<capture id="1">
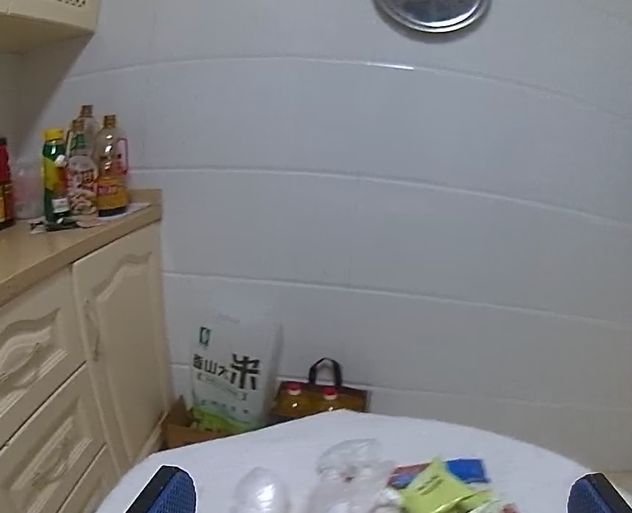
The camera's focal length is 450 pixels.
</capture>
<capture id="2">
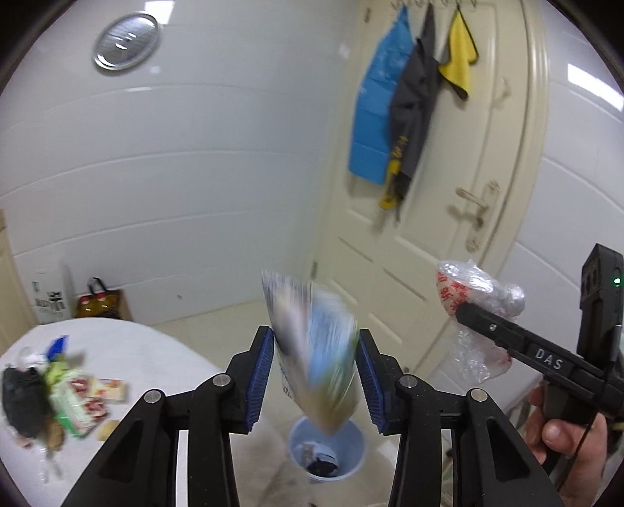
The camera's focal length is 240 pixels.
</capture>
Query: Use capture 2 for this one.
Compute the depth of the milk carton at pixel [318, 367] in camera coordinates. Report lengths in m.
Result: 0.10 m.
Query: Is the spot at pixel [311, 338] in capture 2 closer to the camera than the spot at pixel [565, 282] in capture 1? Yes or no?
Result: Yes.
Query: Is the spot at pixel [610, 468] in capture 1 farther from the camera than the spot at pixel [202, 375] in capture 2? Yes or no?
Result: Yes.
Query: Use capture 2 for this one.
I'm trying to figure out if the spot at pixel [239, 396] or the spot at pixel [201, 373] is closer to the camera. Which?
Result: The spot at pixel [239, 396].
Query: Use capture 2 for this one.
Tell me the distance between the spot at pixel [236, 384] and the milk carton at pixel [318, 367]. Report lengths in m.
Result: 0.04 m.
